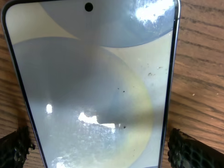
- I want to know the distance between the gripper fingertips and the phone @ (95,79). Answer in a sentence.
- The phone @ (95,79) is located 4.0 centimetres from the end effector's fingertips.
